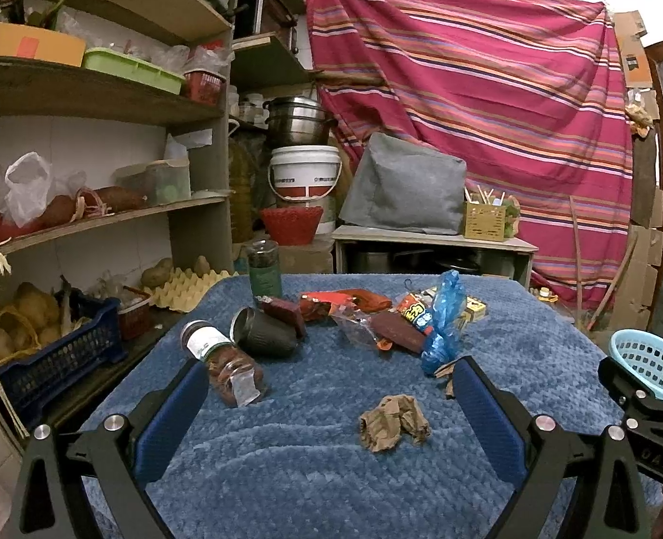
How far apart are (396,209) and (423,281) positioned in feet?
1.685

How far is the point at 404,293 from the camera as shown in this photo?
59.3 cm

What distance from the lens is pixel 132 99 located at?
518 millimetres

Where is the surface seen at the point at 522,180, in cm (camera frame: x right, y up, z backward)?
(93.7, 44.4, -119.8)

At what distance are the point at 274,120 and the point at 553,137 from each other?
1378mm

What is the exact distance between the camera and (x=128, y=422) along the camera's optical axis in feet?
0.202

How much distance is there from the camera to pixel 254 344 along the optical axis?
359mm

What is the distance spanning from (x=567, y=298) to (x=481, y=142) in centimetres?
97.3

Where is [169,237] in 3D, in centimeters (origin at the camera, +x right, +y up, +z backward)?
(-60.1, 12.3, -99.2)

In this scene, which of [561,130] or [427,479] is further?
[561,130]

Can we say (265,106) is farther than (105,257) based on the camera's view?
Yes

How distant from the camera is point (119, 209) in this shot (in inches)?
20.90

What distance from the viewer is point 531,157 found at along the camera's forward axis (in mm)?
1155

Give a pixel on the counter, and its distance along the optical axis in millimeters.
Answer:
(310, 491), 188 millimeters

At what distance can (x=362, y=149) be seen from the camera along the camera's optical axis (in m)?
1.326

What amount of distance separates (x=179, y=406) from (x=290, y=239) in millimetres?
956

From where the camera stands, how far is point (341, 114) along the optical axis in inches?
51.00

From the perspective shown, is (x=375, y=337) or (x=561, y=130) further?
(x=561, y=130)
